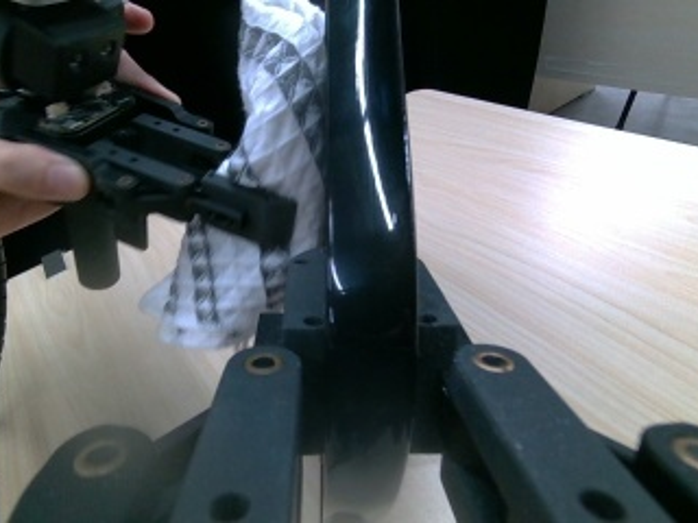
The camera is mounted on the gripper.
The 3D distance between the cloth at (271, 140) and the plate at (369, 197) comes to 113 mm.
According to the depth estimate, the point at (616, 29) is 1517 mm from the camera.
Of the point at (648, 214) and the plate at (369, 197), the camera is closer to the plate at (369, 197).
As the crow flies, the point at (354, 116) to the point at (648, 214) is 386 mm.
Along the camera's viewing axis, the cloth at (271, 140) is 177 mm out.
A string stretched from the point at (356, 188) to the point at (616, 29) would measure 1800 mm.
